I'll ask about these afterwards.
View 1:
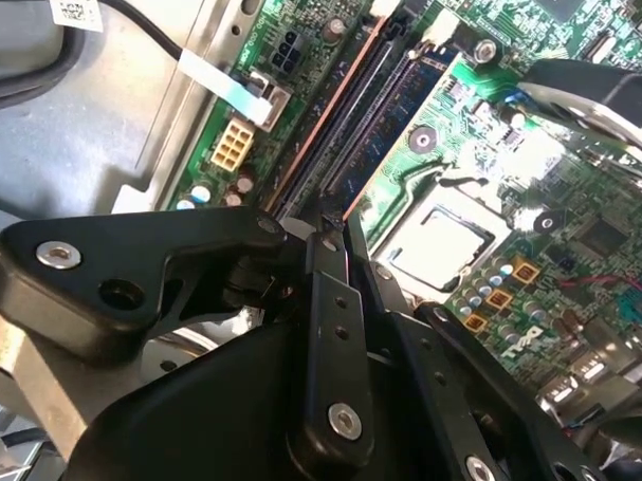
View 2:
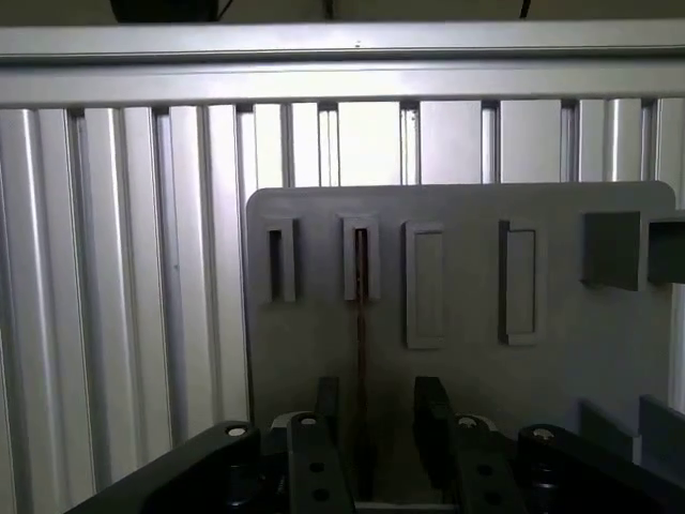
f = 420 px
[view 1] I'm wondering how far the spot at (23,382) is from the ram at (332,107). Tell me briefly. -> approx 128 millimetres
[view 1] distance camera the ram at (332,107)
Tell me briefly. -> Roughly 157 millimetres.
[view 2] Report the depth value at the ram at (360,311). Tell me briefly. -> 197 millimetres from the camera.
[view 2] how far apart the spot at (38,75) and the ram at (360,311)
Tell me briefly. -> It's about 188 millimetres.
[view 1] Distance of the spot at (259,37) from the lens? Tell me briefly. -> That's 155 millimetres.
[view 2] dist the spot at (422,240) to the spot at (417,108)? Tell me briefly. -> Roughly 66 millimetres in a straight line.
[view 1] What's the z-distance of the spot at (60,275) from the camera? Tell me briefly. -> Approximately 65 millimetres.
